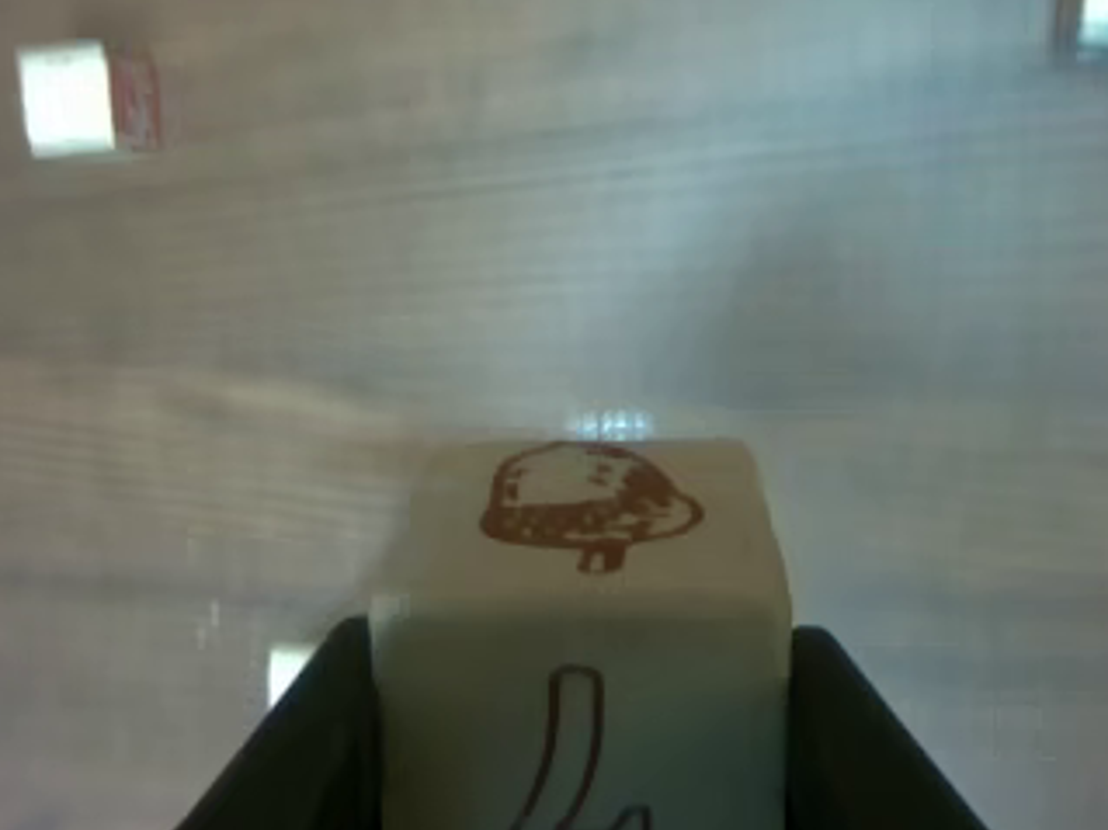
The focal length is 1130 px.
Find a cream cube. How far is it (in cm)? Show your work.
Pixel: (581, 616)
Edge pixels: (376, 670), (786, 670)
Span in pixels = 786 - 376 = 410 px
Real span ≈ 3.0 cm
Distance = focal length × real span / span in pixels = 1130 × 3.0 / 410 = 8.3 cm
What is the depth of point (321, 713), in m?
0.074
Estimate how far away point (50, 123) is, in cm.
37.0
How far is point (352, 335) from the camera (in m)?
0.389
